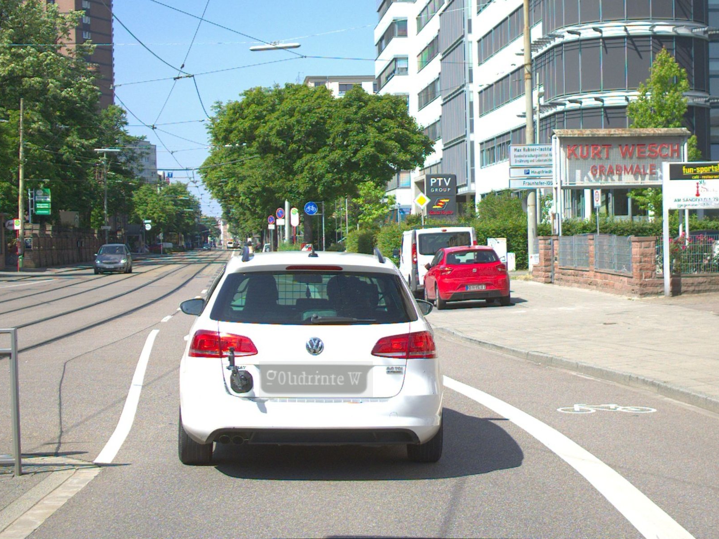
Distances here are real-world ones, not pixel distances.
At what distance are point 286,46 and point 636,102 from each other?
21.9 metres

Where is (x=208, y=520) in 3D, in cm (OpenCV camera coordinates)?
(-82, 136, 839)

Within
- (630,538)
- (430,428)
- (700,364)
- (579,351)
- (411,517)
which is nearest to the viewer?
(630,538)

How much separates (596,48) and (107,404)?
57.5 meters

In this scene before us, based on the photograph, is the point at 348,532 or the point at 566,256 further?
the point at 566,256

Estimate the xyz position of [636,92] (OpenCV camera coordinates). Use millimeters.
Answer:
(12387, -7853, 68721)

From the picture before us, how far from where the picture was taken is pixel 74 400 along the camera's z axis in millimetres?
15219

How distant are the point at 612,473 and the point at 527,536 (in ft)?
7.54

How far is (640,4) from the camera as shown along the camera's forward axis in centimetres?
6796

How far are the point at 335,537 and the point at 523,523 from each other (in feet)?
3.60

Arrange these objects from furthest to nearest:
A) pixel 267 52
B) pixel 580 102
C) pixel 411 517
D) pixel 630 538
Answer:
1. pixel 580 102
2. pixel 267 52
3. pixel 411 517
4. pixel 630 538

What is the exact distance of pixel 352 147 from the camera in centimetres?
7295

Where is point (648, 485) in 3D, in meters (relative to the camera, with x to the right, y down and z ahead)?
(1.81, 1.34, 9.61)

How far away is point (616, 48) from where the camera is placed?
227 ft

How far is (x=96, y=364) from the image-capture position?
19.6 metres

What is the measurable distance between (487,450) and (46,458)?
3151 millimetres

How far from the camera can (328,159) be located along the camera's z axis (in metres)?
70.6

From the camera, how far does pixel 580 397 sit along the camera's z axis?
15.2 metres

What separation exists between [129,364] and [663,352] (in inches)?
268

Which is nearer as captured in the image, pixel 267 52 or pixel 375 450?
pixel 375 450

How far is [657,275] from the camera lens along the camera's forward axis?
34.0 meters

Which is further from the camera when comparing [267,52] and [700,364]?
[267,52]

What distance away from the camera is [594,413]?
13781 mm
